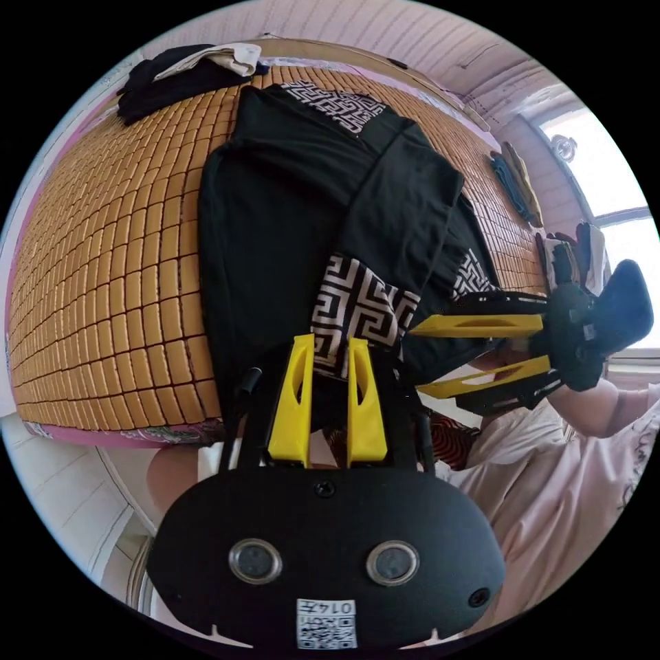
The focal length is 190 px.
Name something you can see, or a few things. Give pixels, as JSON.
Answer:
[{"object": "woven bamboo mat", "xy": [103, 240]}]

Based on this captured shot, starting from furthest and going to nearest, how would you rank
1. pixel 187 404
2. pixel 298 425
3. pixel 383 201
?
pixel 383 201
pixel 187 404
pixel 298 425

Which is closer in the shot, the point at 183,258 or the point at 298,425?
the point at 298,425

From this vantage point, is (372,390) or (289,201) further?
(289,201)

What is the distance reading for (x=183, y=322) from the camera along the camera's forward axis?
0.154m

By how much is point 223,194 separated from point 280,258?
0.350 feet

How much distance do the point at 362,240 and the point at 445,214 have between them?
0.188 metres

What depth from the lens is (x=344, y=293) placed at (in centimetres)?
19.4

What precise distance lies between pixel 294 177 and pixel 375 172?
0.124 m

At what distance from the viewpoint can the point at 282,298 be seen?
0.181 metres

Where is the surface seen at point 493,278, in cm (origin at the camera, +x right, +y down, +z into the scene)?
(31.0, -11.2, 29.0)

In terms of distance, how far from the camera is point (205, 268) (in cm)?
15.6

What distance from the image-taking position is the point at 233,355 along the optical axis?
164mm

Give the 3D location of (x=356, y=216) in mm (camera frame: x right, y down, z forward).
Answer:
(28, -144, 206)

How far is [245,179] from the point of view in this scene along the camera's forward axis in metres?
0.166

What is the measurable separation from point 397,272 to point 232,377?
21.5 cm

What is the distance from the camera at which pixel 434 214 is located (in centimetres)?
24.8

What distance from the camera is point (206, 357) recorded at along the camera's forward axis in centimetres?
15.9
